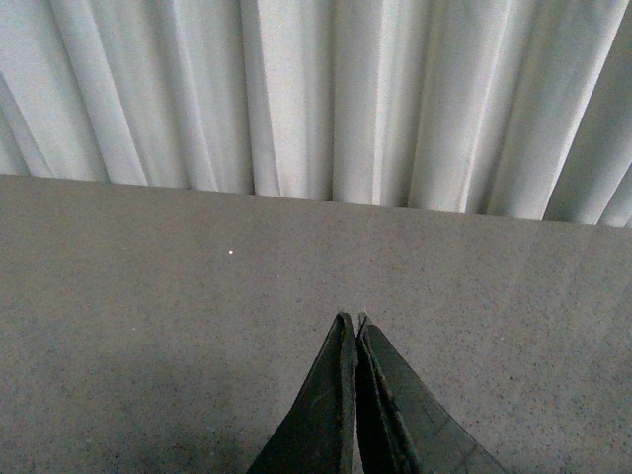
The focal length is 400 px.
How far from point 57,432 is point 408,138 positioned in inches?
21.25

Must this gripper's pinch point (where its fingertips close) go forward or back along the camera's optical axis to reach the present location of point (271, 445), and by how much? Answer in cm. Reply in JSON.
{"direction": "back", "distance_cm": 4.2}

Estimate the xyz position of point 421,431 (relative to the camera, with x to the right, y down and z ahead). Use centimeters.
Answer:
(1.7, 3.0, 6.2)

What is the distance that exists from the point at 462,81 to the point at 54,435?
57.3cm

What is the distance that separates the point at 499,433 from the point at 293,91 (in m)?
0.479

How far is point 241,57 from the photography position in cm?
55.8

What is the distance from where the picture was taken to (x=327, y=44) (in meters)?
0.531

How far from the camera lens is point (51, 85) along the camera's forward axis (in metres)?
0.606

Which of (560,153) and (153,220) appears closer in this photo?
(560,153)

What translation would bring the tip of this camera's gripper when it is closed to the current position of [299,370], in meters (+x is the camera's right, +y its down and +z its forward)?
(-0.024, 0.101, 0.275)

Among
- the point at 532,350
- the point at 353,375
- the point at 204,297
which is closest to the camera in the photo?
the point at 353,375

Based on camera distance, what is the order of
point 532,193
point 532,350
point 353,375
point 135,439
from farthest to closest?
point 532,193
point 532,350
point 135,439
point 353,375

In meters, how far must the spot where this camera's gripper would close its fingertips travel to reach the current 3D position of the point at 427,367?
0.312

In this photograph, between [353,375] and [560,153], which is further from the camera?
[560,153]

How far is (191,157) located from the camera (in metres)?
0.641

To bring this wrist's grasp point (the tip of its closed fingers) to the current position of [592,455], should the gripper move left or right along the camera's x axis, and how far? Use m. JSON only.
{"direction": "right", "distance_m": 0.210}

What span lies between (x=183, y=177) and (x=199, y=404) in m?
0.443

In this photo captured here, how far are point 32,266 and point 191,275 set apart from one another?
21.5cm

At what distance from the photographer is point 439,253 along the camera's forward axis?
547mm

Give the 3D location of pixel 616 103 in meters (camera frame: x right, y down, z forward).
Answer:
(0.387, -0.180, 0.502)

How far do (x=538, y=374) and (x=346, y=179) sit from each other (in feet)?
1.212

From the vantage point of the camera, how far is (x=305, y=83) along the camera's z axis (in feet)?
1.845

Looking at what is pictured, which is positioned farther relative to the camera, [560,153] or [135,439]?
[560,153]

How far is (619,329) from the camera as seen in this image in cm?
42.5

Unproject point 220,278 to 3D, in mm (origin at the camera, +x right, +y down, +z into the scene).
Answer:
(-120, 45, 497)

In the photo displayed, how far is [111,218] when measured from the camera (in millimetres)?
622

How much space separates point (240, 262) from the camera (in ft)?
1.730
